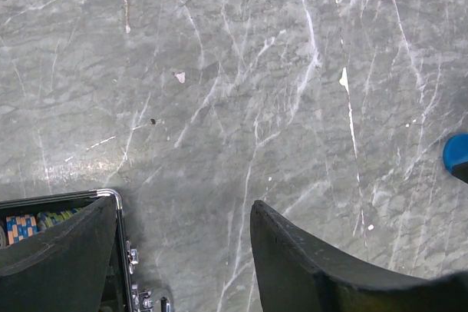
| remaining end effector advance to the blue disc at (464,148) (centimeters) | 17 |
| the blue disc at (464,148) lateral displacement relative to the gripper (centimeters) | right: 31 |
